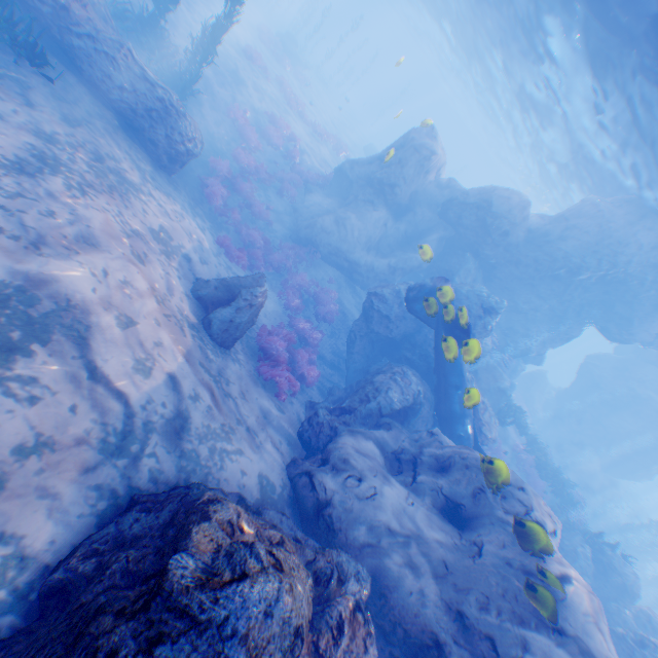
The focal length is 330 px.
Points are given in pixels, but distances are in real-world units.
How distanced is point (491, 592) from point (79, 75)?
16760 millimetres

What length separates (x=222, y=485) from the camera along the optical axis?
5.80 meters

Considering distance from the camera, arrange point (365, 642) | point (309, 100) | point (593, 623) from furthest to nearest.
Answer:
point (309, 100)
point (593, 623)
point (365, 642)

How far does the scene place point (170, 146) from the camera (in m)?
11.6

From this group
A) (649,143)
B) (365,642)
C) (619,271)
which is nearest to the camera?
(365,642)

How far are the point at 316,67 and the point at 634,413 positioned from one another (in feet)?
163

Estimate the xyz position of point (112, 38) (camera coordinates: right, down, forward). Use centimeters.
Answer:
(-681, -914, 1035)

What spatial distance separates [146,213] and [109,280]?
4.13 metres

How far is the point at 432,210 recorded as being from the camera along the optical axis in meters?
19.5

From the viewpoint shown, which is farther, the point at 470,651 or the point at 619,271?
the point at 619,271

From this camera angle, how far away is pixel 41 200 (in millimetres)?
6230

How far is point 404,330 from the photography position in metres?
14.6

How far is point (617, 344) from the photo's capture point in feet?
105

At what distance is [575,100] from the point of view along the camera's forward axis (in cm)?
1675

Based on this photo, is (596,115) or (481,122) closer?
(596,115)

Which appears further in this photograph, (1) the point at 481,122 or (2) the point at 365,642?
(1) the point at 481,122

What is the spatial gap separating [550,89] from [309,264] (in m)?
16.9

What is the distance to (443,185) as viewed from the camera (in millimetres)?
20016

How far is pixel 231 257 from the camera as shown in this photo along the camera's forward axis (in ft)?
46.5

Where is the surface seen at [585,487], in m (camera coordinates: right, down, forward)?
(21.43, 13.27, 27.48)

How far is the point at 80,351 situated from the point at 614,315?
85.7 feet

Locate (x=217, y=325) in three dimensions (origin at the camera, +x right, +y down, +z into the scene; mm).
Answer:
(-3057, -99, 9016)

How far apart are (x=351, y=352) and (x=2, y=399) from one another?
1196cm
